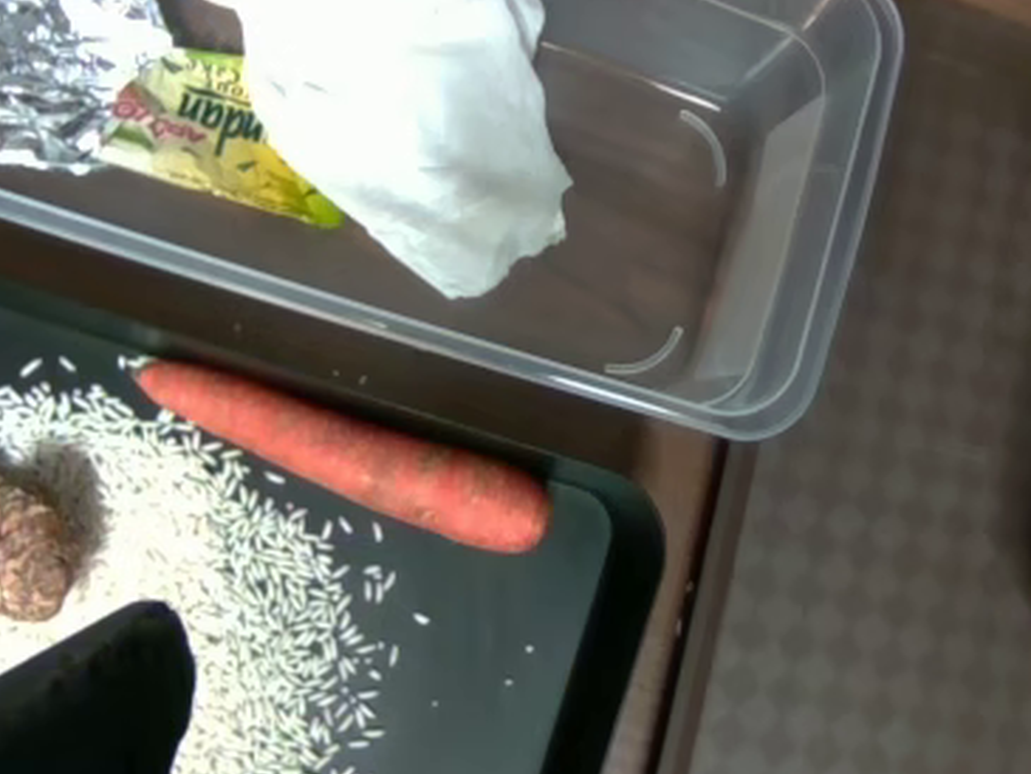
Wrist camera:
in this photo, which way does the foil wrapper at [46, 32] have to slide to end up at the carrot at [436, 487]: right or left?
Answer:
right
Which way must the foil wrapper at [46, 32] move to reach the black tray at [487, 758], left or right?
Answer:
right
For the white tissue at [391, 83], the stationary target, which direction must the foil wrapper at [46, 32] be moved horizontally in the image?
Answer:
right
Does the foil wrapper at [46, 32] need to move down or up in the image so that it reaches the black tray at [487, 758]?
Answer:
down
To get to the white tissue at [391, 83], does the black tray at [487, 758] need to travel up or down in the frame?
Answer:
up
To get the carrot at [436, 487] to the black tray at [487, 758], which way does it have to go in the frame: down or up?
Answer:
down
